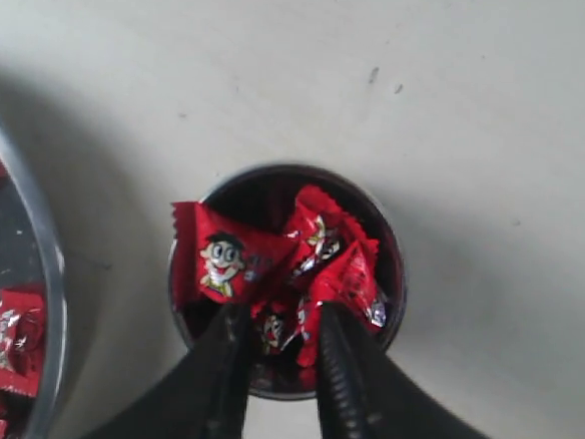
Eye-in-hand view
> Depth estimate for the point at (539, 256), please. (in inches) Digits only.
8.2
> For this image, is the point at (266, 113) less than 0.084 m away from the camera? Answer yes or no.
No.
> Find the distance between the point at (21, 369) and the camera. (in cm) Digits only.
20.0
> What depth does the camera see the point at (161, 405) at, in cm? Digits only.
7.4
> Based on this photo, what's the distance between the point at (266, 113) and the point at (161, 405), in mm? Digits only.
153
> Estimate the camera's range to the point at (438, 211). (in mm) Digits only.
209
